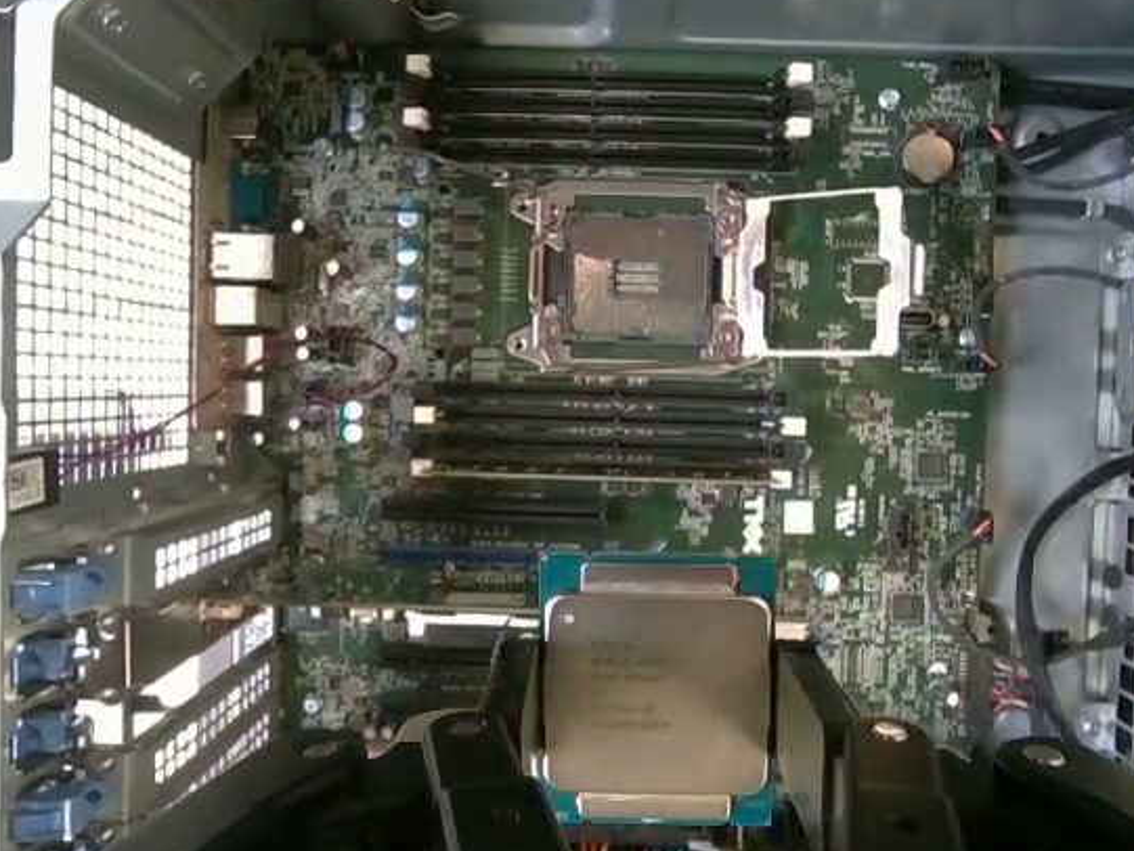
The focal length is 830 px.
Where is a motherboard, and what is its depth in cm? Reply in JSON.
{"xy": [636, 302], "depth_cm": 33.2}
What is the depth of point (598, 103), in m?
0.33
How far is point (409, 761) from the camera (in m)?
0.11
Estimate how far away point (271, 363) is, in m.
0.33
